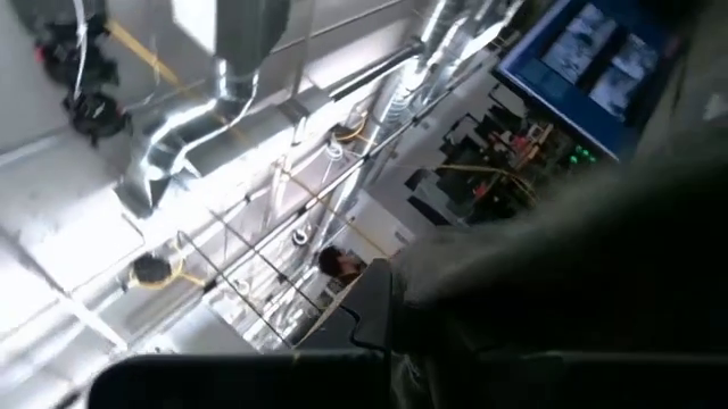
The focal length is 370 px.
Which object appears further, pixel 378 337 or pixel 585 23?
pixel 585 23

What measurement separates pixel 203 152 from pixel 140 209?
0.570 metres

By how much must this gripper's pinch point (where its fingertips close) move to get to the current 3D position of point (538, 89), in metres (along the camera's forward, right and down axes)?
(0.834, 0.433, -0.327)

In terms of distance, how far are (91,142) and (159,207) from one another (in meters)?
0.690

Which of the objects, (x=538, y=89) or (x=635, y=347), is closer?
(x=635, y=347)

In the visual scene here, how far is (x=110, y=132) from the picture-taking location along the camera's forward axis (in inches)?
75.29

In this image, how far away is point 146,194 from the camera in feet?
7.738

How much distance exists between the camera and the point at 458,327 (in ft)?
0.216

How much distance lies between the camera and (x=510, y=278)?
0.311ft

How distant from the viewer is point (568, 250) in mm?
94

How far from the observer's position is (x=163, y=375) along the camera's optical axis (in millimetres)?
35

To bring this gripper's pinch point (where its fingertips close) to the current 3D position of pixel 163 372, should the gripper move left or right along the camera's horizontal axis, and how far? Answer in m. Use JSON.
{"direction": "left", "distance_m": 0.030}

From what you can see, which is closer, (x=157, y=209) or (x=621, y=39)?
(x=621, y=39)

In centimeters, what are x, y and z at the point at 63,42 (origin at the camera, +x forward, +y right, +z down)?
(151.9, -126.8, -69.2)

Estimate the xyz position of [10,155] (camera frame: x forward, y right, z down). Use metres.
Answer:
(1.803, -1.762, -0.263)

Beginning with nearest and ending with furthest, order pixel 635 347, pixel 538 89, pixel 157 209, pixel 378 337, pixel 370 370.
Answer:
pixel 370 370, pixel 378 337, pixel 635 347, pixel 538 89, pixel 157 209

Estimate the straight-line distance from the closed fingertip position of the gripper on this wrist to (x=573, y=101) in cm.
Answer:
104.8

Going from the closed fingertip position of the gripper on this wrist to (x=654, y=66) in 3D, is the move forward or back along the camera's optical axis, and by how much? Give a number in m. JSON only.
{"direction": "forward", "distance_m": 1.002}

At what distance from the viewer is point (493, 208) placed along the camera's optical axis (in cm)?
472.3

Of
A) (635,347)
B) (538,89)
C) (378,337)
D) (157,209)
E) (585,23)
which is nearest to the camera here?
(378,337)

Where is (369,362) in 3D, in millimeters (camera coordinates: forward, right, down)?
(35, 0, 15)

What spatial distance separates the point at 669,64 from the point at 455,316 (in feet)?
4.884

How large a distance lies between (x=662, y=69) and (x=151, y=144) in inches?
92.71

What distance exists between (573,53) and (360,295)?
3.992ft

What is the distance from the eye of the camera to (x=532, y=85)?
94.4 cm

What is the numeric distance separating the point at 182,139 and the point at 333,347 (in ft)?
8.169

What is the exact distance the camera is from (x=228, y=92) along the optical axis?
224.1 centimetres
